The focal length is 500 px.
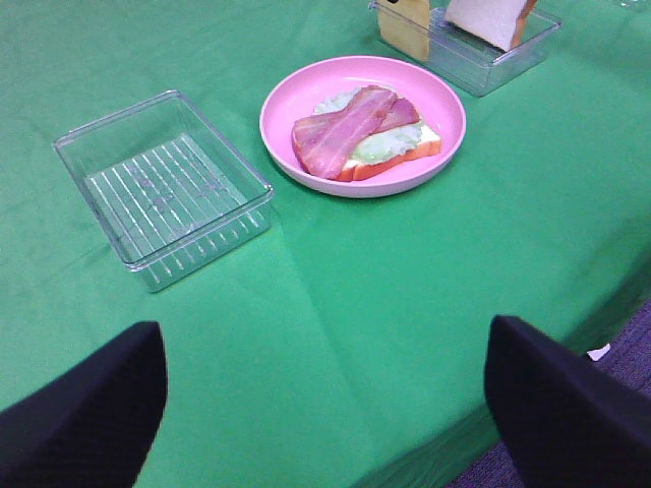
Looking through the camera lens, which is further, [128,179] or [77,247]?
[128,179]

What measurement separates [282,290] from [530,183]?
263mm

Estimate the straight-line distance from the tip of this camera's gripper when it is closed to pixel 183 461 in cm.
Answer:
26.8

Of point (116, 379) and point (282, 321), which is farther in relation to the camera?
point (282, 321)

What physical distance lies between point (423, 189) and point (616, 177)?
0.188 metres

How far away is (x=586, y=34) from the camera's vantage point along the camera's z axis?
657mm

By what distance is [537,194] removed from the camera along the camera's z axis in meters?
0.481

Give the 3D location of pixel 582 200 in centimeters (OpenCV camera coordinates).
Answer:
(24.2, -2.0, 47.4)

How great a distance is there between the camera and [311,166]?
19.31 inches

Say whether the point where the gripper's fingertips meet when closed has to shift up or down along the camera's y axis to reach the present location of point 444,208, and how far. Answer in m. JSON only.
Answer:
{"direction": "up", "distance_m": 0.044}

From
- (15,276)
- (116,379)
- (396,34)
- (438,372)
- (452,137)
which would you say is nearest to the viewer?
(116,379)

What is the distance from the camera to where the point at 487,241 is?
0.446 meters

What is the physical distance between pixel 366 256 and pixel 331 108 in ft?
0.590

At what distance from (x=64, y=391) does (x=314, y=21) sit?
0.694 metres

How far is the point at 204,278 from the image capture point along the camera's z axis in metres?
0.432

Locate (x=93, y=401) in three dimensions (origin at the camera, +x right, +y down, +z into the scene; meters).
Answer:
(-0.039, 0.030, 0.086)

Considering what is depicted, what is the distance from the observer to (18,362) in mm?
387

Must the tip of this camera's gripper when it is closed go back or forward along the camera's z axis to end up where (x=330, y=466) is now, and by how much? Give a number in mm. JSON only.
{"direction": "forward", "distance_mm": 212}

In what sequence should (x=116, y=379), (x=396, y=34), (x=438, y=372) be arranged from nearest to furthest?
(x=116, y=379) → (x=438, y=372) → (x=396, y=34)

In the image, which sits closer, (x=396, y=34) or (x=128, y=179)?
(x=128, y=179)

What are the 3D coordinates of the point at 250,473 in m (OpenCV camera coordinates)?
(-0.048, 0.165, 0.331)

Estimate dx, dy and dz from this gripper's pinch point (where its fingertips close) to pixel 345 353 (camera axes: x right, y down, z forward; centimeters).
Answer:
(1.7, 6.9, 26.2)

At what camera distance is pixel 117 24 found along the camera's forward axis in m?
0.718

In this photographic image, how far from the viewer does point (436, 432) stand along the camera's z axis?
0.347 meters

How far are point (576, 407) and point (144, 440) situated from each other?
85mm

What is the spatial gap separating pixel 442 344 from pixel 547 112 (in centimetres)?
31.7

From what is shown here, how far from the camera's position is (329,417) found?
35.3 cm
